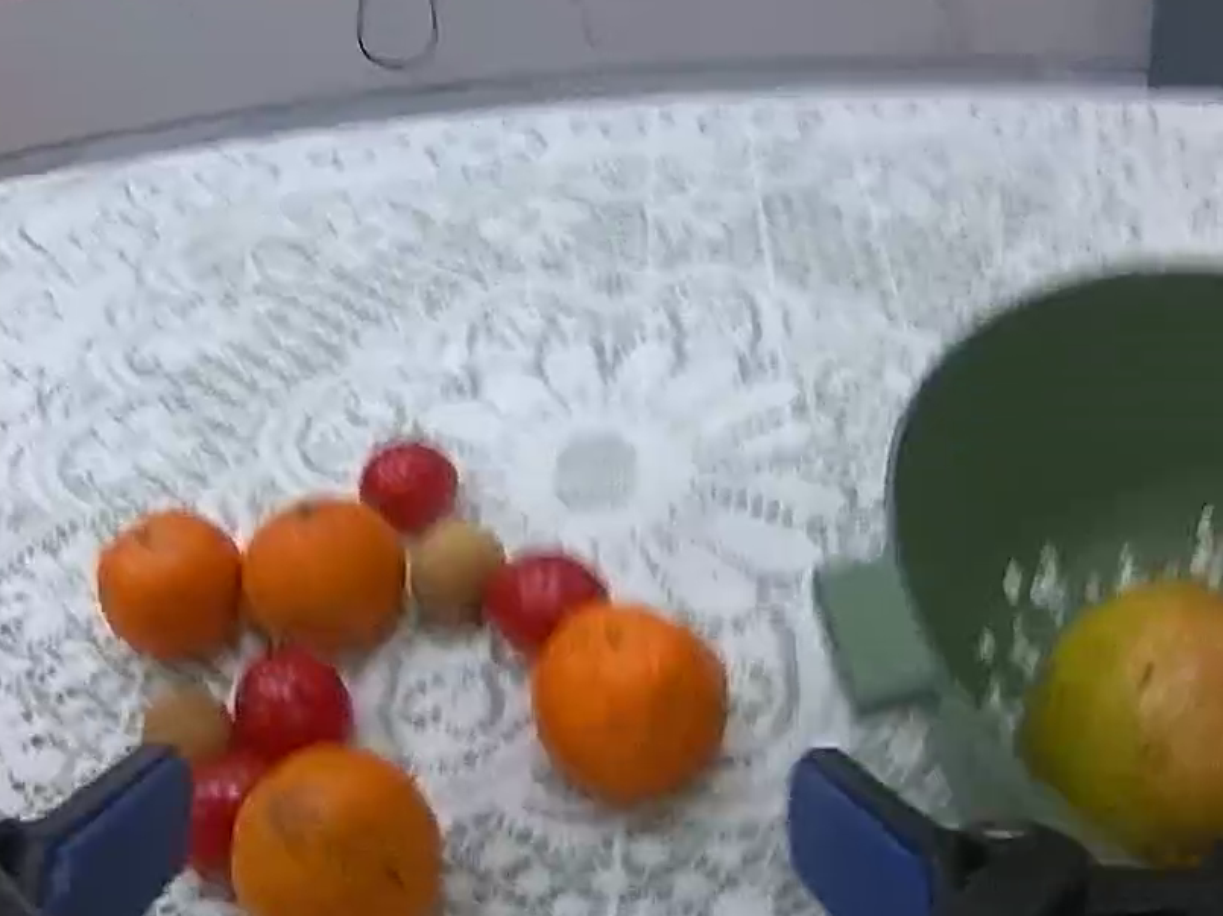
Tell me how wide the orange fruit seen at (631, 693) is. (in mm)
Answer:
44 millimetres
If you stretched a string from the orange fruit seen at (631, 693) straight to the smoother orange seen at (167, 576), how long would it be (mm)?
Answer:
137 millimetres
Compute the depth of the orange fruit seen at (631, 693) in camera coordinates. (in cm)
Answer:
24 centimetres
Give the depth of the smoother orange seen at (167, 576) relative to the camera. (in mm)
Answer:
306 millimetres
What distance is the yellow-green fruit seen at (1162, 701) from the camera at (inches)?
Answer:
7 inches
